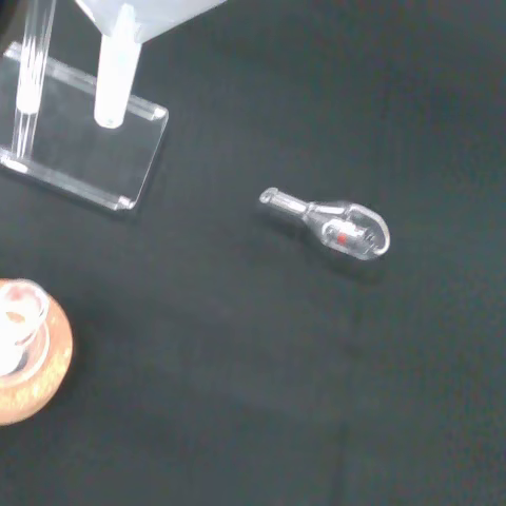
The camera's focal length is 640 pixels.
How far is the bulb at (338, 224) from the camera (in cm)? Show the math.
Actual span ~ 10.8 cm
Endpoints: (262, 194), (389, 244)
Span in the image = sqrt((389 - 262)**2 + (244 - 194)**2) = 136 px
Distance = focal length * actual span / span in the image = 640 * 10.8 / 136 = 50.8 cm
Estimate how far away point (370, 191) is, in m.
0.55
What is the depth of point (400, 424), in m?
0.46
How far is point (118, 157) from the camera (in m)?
0.49
